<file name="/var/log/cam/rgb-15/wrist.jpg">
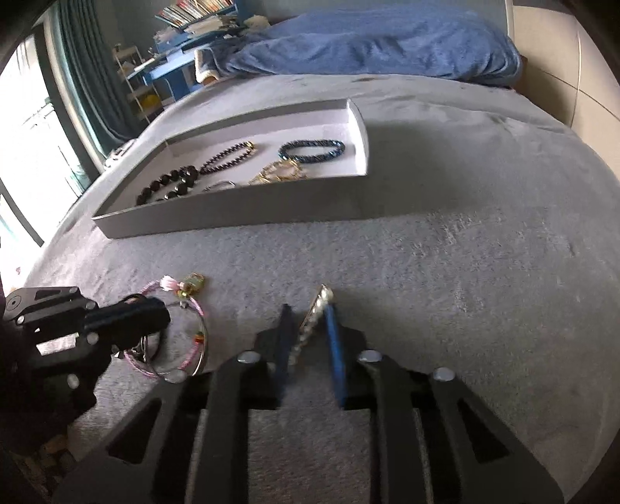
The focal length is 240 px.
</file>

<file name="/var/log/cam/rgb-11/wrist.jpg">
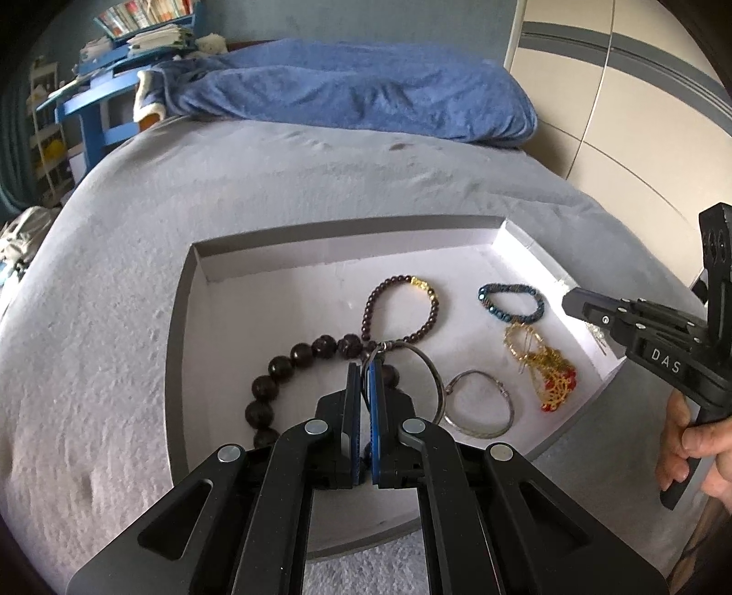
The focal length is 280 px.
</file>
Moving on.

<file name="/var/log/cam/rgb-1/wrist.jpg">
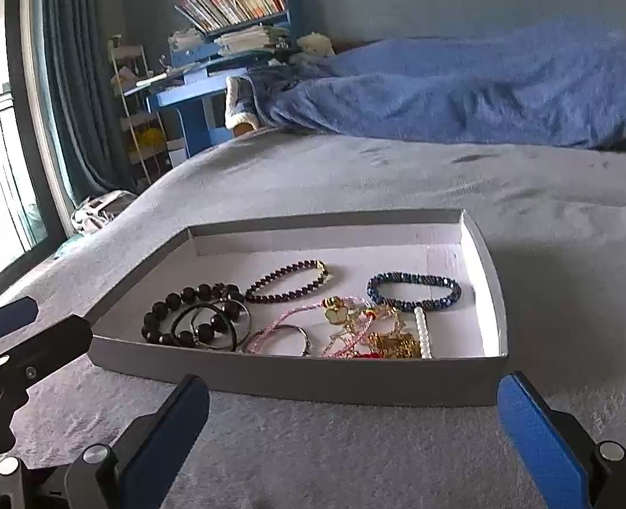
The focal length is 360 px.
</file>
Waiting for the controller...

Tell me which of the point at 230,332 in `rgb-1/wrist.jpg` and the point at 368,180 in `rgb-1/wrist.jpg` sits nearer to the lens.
the point at 230,332 in `rgb-1/wrist.jpg`
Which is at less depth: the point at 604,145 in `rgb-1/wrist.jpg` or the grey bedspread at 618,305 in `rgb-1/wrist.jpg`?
the grey bedspread at 618,305 in `rgb-1/wrist.jpg`
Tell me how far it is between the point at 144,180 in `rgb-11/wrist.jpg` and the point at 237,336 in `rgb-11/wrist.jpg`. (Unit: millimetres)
370 mm
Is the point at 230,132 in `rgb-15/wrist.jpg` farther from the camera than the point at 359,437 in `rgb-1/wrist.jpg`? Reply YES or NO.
YES
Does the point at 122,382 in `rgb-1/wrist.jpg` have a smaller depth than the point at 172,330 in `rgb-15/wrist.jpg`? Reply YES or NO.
NO
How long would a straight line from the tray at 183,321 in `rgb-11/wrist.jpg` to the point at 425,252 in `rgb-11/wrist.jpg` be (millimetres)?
200 mm
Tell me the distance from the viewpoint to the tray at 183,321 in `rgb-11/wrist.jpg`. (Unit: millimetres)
133 mm
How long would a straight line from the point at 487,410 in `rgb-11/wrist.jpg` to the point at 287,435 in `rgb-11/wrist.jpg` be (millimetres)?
126 mm
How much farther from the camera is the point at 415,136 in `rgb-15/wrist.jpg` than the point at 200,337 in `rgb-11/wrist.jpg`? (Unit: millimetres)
92 mm
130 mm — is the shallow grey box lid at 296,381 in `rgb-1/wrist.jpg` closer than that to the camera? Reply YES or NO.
NO
